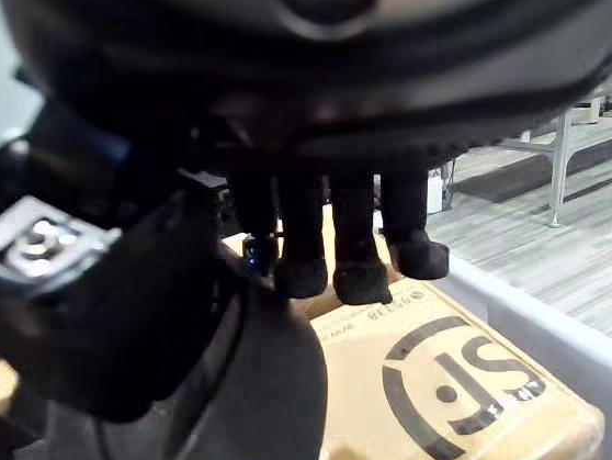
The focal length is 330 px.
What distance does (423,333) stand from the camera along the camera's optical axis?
19.9cm

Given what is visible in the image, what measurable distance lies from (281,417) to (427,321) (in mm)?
150

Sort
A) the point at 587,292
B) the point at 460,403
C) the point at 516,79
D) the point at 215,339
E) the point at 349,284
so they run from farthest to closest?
the point at 587,292, the point at 460,403, the point at 349,284, the point at 215,339, the point at 516,79

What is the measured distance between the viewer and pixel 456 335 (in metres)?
0.191

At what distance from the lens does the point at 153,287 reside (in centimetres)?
6.0

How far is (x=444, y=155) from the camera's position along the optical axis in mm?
68

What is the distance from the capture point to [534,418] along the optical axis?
14.0 centimetres

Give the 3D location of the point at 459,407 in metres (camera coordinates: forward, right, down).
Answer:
(0.153, 0.073, 0.085)

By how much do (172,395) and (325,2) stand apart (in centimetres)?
7.4

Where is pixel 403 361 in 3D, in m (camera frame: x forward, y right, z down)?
(0.184, 0.056, 0.076)

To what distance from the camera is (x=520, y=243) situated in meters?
1.239

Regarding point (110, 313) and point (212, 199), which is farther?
point (212, 199)

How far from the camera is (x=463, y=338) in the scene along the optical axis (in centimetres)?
18.9

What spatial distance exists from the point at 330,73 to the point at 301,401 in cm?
8.2

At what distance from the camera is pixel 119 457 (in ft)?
0.207

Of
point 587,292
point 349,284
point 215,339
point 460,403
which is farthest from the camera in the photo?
point 587,292

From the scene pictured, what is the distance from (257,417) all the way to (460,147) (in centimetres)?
7.6

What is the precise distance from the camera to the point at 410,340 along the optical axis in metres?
0.196

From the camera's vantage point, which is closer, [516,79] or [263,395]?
[516,79]

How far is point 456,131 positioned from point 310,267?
5.8 centimetres

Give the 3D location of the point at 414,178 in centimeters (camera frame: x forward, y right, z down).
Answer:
(10.3, 3.4, -1.6)

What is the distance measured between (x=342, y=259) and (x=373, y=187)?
25mm

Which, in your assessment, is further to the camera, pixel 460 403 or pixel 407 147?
pixel 460 403
